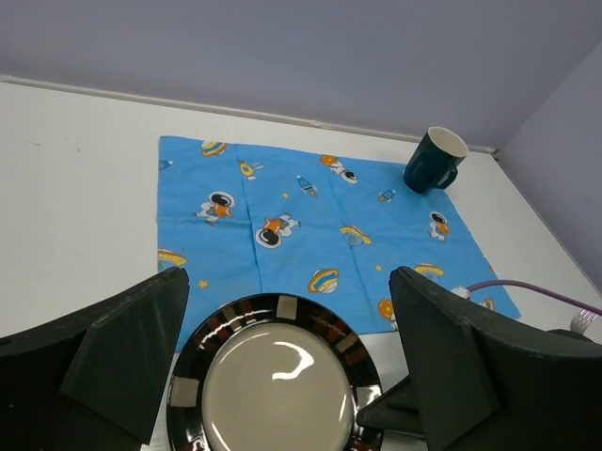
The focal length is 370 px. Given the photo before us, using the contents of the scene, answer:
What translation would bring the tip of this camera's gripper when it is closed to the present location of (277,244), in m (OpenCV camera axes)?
(-0.032, 0.003, 0.375)

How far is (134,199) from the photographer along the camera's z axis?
0.49m

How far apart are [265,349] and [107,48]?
528 millimetres

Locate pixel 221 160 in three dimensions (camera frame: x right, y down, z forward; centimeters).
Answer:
(-13.4, -11.5, 59.9)

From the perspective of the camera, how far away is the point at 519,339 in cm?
7.3

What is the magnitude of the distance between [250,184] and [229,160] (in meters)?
0.06

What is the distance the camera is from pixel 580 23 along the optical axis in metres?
0.74

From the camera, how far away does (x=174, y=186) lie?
53.1cm

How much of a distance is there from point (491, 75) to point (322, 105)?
380mm

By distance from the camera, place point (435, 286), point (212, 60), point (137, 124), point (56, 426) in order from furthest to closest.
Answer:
point (212, 60)
point (137, 124)
point (435, 286)
point (56, 426)

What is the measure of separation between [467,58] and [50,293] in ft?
2.68

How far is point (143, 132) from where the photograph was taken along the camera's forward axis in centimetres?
58.5

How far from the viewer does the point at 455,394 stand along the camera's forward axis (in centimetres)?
8.9

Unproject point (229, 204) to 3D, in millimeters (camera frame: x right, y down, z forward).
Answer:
(-109, -39, 545)

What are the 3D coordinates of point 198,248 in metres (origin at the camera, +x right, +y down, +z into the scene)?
(-0.136, 0.023, 0.478)

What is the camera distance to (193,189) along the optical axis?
54.1 cm

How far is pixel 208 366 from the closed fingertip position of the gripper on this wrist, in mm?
283

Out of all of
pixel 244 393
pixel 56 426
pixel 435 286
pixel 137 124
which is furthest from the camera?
pixel 137 124

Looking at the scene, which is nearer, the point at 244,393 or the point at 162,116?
the point at 244,393

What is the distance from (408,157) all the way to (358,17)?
30.4cm

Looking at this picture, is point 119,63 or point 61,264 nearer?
point 61,264

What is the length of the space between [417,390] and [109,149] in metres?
0.56

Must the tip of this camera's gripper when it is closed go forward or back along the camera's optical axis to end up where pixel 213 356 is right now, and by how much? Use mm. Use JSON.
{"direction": "forward", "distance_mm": 242}

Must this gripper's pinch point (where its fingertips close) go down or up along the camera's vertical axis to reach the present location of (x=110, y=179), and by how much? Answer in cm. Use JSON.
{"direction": "up", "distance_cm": 8.6}

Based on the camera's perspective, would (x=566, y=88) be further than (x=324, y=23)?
Yes

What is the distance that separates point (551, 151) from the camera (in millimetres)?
870

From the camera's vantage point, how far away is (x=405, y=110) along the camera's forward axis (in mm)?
818
